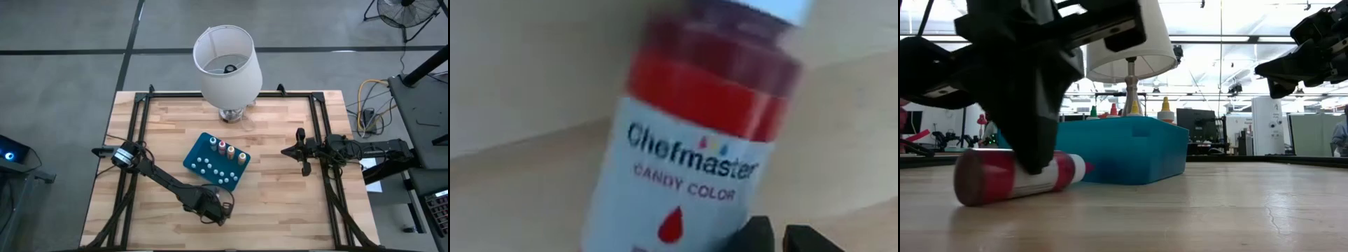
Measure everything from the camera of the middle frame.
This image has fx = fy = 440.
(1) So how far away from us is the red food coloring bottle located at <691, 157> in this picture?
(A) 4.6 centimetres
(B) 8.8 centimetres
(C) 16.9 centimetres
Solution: (B)
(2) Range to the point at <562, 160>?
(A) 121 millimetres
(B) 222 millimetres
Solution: (A)
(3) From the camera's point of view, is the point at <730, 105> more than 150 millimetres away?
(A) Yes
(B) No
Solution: (B)
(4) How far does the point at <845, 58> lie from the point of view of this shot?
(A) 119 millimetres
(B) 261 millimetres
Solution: (A)
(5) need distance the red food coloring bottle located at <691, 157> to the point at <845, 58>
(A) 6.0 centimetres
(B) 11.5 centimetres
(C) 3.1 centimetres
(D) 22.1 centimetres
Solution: (A)
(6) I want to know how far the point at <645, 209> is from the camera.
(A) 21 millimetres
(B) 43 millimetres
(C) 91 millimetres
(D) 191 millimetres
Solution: (C)
